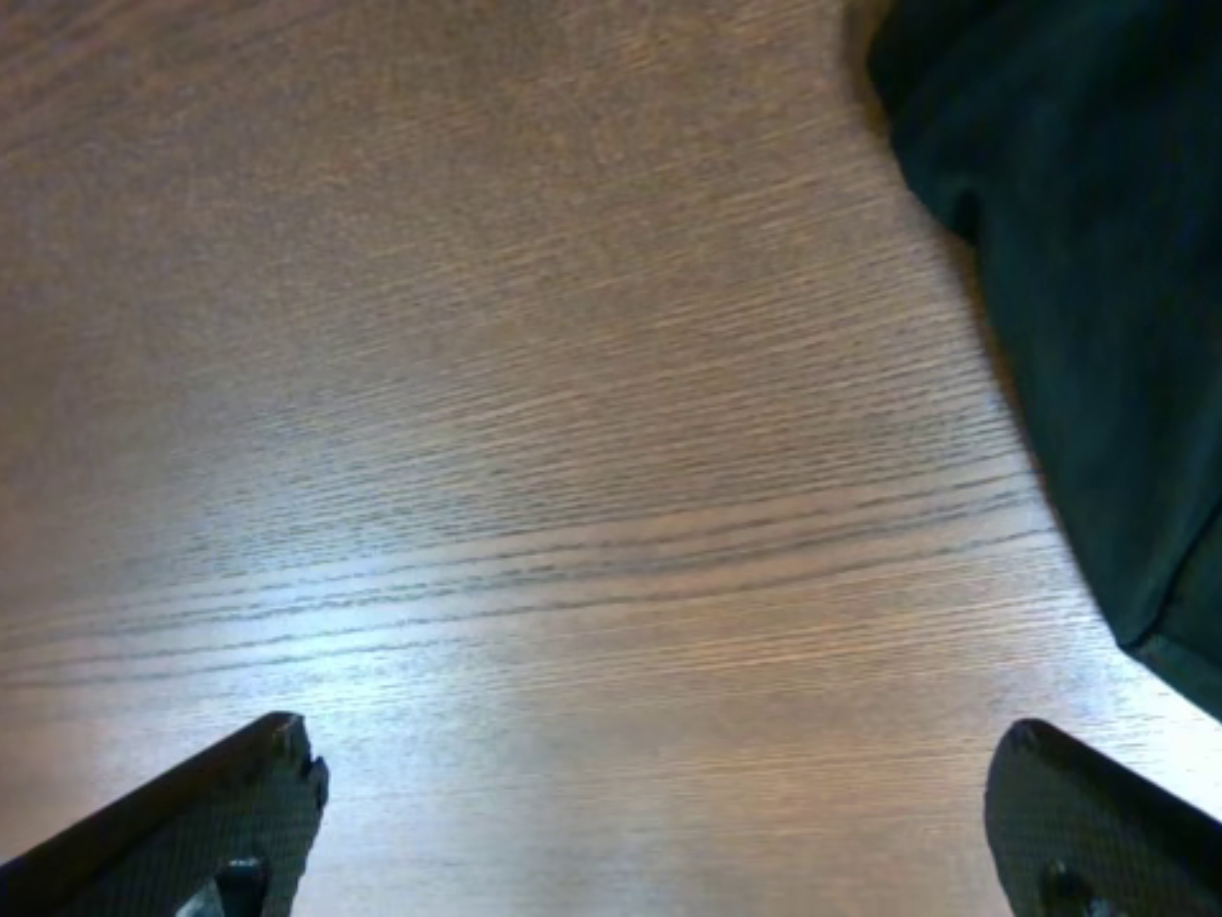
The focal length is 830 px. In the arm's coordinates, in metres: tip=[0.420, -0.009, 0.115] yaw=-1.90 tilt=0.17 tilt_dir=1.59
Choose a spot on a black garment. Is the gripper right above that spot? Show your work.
Black garment: at (1195, 161)
Spot straight below the gripper: (735, 368)
Gap right in the picture ≈ 0.083 m
Gap up in the picture ≈ 0.053 m
Picture right, in the arm's axes = (cos(yaw), sin(yaw)) = (cos(-1.90), sin(-1.90)) = (-0.323, -0.946)
Picture up, in the arm's axes = (-sin(yaw), cos(yaw)) = (0.946, -0.323)
Move = gap right · picture right + gap up · picture up = 0.083 · (-0.323, -0.946) + 0.053 · (0.946, -0.323) = (0.023, -0.096) m
New position = tip + move = (0.420, -0.009) + (0.023, -0.096) = (0.443, -0.105) m
Distance to move = √(0.023² + (-0.096)²) = 0.099 m
Lined up (within 0.02 m)? 0.099 ≥ 0.02, so no
